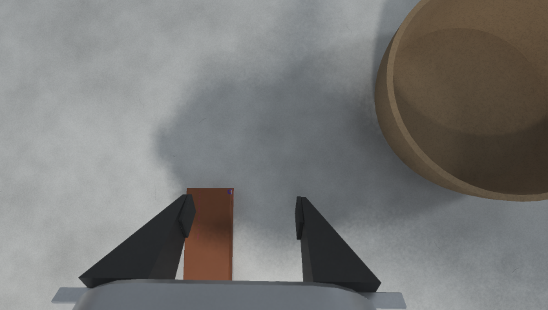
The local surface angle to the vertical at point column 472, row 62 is 90°.
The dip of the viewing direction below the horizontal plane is 83°.
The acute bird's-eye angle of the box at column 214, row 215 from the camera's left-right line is 90°.
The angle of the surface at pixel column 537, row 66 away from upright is 25°.
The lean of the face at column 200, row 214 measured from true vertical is 90°.
